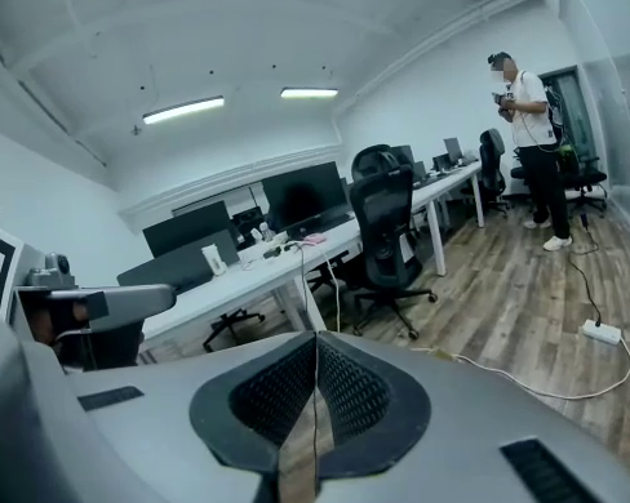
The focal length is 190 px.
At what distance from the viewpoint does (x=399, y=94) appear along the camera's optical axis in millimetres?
2822

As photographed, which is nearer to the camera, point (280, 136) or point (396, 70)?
point (396, 70)

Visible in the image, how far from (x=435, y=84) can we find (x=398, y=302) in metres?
3.52

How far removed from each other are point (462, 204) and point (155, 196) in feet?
18.11

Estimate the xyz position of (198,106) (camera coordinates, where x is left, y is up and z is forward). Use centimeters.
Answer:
(167.1, 200.0, 209.5)

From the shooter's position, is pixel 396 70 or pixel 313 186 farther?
pixel 396 70

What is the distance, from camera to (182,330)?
698 mm

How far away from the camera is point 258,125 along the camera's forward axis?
3.50 metres

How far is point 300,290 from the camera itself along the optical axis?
92.5cm

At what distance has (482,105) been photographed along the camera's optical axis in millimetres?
1888

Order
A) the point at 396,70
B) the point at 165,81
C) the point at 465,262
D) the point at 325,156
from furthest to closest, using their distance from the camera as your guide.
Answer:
the point at 325,156, the point at 396,70, the point at 165,81, the point at 465,262

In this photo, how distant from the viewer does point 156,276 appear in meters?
1.06

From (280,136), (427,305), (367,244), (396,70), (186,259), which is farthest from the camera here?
(280,136)

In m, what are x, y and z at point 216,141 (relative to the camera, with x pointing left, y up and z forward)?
(1.919, 2.082, 3.197)

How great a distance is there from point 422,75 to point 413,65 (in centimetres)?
27.8

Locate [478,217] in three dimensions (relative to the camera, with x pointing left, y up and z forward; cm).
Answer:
(-205.9, 39.6, 200.2)

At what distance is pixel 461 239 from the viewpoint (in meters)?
1.98

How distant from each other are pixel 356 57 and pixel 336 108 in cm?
138.3

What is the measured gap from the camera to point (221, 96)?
2191mm

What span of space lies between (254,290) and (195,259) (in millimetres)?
647

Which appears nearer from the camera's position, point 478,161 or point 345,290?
point 345,290

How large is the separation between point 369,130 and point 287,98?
1943mm

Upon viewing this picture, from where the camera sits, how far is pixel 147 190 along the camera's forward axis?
2785 mm
